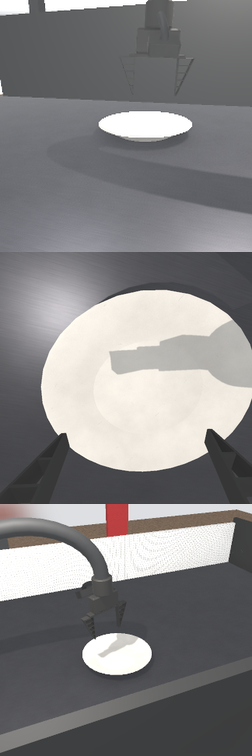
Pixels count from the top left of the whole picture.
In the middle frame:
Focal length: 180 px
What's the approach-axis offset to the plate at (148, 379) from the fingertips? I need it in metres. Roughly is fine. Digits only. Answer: 0.09
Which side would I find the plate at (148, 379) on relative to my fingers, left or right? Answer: right
